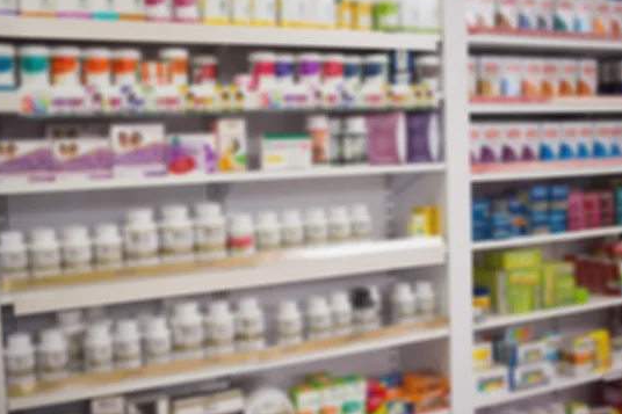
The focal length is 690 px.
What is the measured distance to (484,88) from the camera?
129 inches

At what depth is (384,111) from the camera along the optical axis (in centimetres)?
327

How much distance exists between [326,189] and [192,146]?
2.81 feet

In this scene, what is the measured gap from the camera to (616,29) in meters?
3.60

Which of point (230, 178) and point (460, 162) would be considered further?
point (460, 162)

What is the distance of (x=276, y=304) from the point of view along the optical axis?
316 centimetres

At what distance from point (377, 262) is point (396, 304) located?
0.28 m

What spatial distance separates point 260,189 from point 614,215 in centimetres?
190

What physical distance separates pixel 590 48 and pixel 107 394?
9.27ft

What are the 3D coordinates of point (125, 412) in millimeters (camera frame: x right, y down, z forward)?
(-685, 760, 2558)

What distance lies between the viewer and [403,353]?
3.50 metres

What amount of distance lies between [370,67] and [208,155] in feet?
2.68

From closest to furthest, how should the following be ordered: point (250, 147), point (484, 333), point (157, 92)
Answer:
point (157, 92), point (250, 147), point (484, 333)

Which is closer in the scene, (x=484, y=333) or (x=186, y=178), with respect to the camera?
(x=186, y=178)

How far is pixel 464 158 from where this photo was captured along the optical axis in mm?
3156

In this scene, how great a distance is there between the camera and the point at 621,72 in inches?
144

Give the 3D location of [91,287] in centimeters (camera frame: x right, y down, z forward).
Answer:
(-78, 29, 246)

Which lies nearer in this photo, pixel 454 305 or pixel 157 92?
pixel 157 92

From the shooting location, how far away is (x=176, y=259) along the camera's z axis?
261 centimetres

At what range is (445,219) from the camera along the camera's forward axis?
3.16m

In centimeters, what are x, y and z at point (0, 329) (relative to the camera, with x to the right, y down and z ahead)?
(-106, 42, 236)

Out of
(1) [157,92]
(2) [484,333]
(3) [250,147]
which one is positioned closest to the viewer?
(1) [157,92]

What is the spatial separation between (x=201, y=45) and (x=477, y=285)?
70.3 inches
